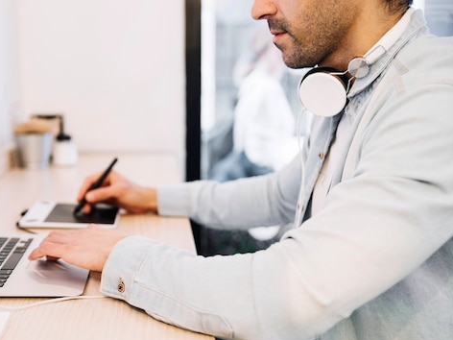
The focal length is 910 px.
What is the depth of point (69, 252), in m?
1.153
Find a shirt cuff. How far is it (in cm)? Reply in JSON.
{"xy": [124, 266], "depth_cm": 109.7}
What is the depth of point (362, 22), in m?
1.190
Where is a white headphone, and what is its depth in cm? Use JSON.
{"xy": [337, 83], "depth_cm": 120.1}
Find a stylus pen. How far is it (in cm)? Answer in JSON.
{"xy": [94, 186], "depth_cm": 151.2}
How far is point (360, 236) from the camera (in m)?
0.981
